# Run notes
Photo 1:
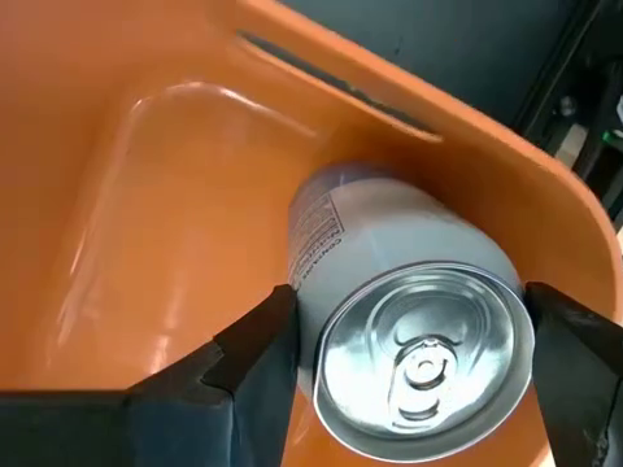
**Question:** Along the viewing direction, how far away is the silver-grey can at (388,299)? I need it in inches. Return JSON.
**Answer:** {"result_in": 3.5}

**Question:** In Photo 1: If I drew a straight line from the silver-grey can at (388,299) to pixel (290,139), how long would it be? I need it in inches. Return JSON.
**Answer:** {"result_in": 4.9}

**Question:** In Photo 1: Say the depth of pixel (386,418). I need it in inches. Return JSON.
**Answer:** {"result_in": 3.9}

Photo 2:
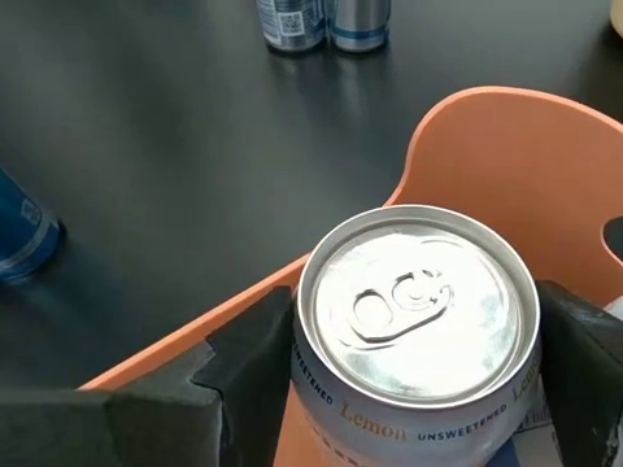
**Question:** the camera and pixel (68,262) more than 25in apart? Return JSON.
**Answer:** {"result": false}

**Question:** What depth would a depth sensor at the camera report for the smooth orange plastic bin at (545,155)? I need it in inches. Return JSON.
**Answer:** {"result_in": 5.6}

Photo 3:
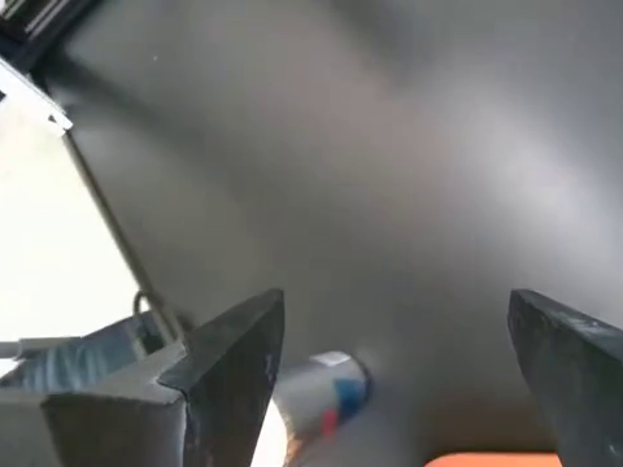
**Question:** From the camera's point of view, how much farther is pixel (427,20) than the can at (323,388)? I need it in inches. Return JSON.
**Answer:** {"result_in": 3.2}

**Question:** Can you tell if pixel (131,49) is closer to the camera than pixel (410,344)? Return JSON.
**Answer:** {"result": false}

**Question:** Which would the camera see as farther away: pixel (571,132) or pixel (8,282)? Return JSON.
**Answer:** {"result": "pixel (8,282)"}

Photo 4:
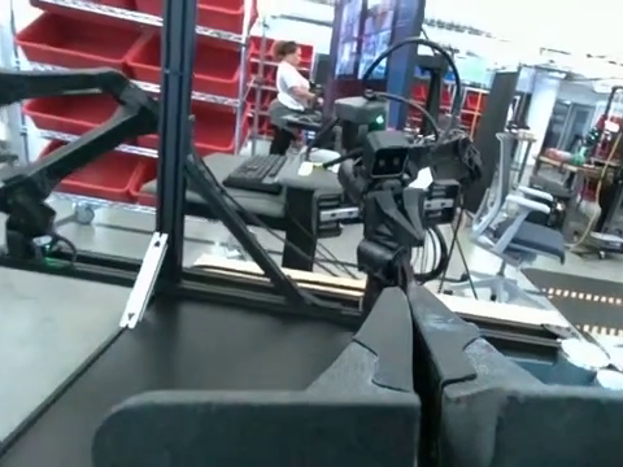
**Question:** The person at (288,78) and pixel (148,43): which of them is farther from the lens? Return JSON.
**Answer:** {"result": "person at (288,78)"}

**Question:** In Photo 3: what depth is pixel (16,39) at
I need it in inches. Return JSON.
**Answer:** {"result_in": 20.0}

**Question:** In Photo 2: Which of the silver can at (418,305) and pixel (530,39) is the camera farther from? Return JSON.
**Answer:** {"result": "pixel (530,39)"}

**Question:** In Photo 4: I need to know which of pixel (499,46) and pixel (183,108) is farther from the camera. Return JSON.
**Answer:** {"result": "pixel (499,46)"}

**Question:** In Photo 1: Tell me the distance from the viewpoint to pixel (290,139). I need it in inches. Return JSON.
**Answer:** {"result_in": 7.7}

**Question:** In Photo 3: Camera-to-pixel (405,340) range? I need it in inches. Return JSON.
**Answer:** {"result_in": 12.0}

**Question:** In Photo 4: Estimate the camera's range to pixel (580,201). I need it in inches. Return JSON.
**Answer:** {"result_in": 186.1}

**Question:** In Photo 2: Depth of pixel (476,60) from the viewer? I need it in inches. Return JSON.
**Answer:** {"result_in": 12.7}

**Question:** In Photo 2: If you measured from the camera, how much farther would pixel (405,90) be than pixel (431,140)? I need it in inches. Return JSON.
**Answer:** {"result_in": 6.3}

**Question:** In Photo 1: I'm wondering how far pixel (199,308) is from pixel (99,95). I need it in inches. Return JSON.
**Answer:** {"result_in": 4.1}

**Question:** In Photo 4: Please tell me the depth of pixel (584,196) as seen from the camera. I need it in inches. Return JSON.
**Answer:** {"result_in": 188.4}

